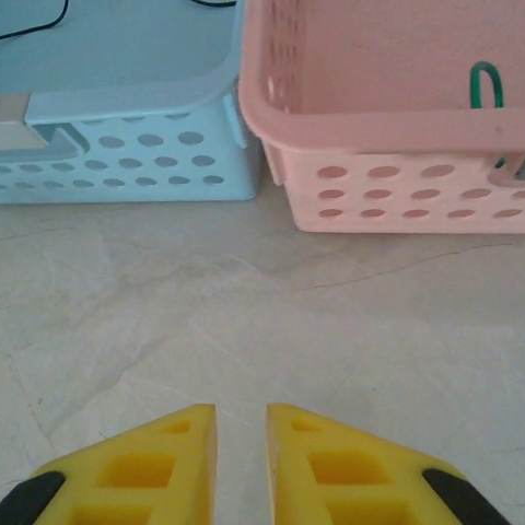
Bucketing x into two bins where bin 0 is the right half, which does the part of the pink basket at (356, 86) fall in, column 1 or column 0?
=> Column 0.
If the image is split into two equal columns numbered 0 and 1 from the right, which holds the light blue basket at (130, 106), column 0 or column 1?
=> Column 1.
